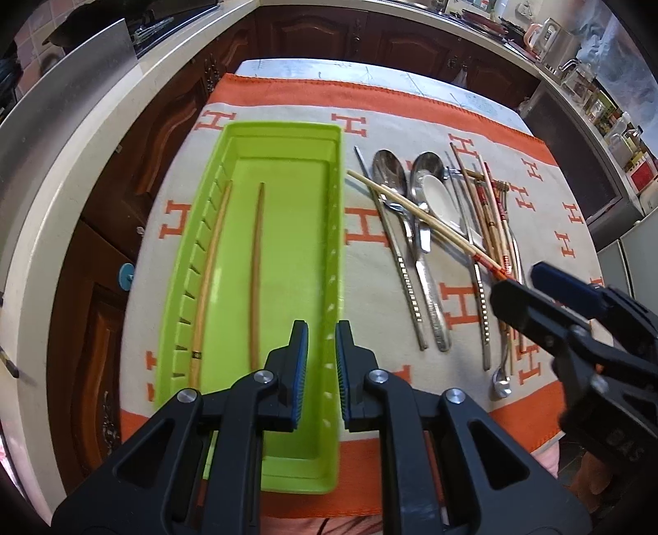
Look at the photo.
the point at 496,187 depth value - 258 millimeters
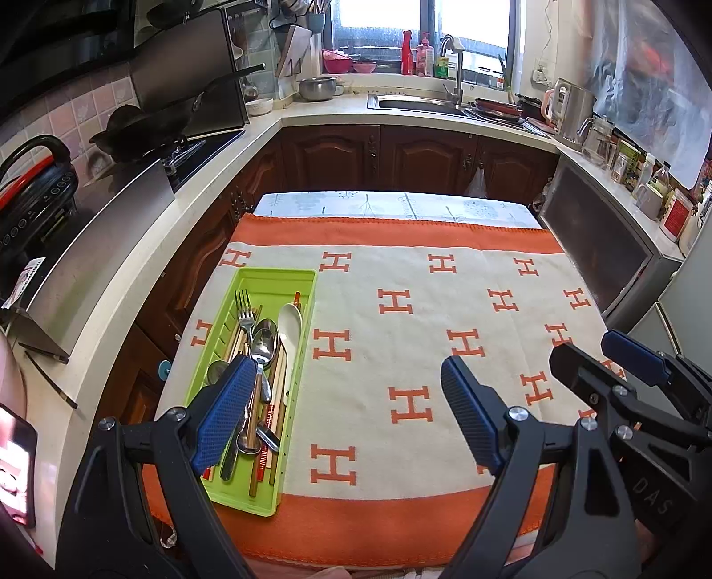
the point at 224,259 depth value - 429 millimeters
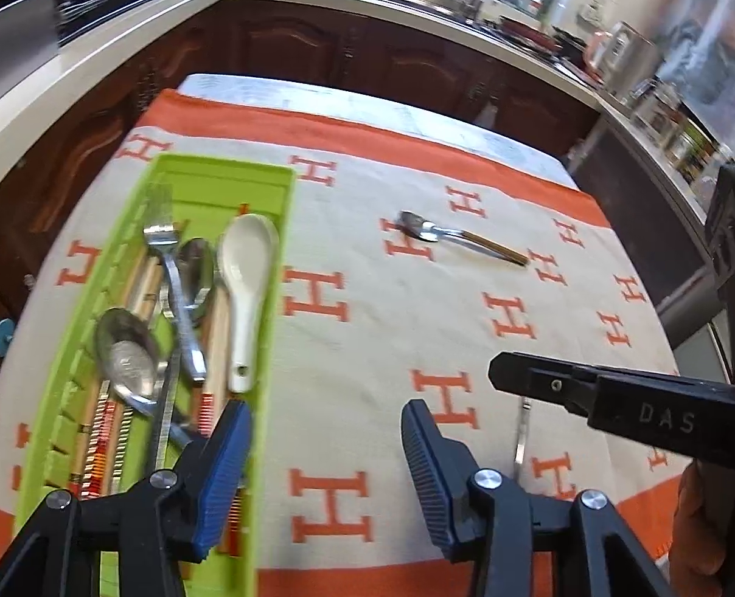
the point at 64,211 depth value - 309 millimeters
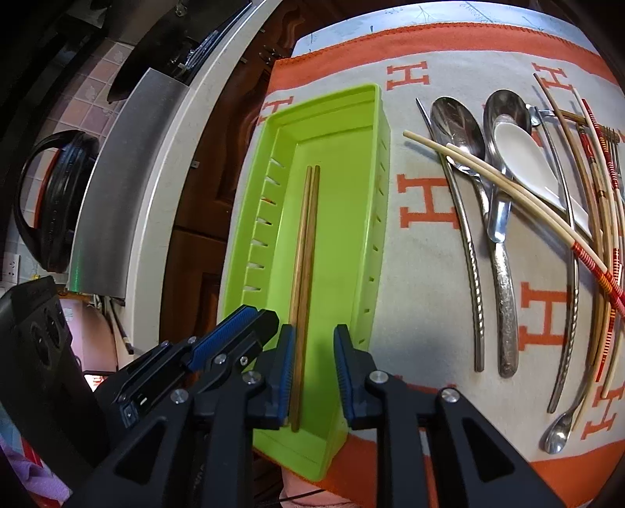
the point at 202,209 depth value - 309 millimeters
